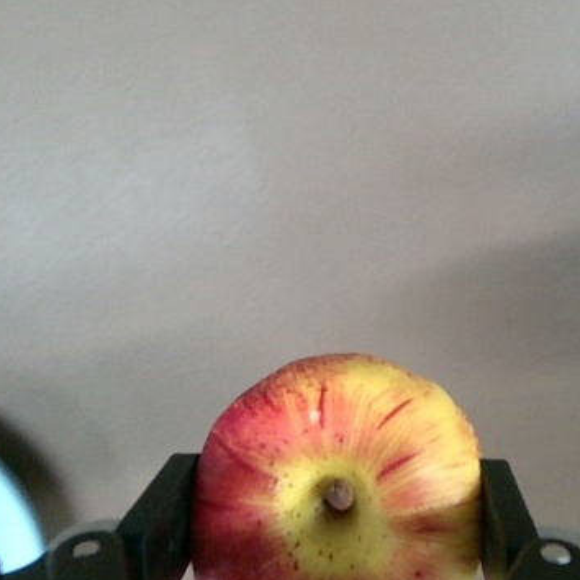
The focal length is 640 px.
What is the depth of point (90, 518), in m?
0.379
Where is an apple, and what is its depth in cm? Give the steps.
Pixel: (335, 521)
Edges: (194, 503), (479, 503)
Apparent size = 479 - 194 = 285 px
True size ≈ 6.1 cm
Depth = focal length · true size / apparent size = 640 · 6.1 / 285 = 13.7 cm
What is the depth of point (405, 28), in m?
0.337
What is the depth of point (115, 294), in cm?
35.8
